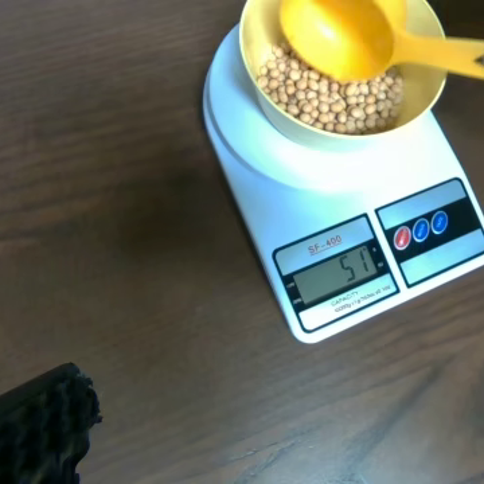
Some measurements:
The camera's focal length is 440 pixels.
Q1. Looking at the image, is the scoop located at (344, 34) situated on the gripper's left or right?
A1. right

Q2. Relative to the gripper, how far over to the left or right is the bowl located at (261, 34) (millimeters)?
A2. 24 mm to the left

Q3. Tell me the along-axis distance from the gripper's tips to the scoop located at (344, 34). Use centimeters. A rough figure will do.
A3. 19 cm

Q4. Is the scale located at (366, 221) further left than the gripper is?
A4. no

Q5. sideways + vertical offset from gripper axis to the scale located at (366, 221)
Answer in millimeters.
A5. 41 mm to the right, then 39 mm down

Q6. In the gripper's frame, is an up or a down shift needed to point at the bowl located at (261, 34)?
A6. up

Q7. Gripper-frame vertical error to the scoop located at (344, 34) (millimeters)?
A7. 70 mm up

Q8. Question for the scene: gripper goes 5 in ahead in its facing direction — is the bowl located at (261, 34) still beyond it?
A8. yes

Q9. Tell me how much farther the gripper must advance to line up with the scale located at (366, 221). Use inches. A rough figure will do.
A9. 7 in

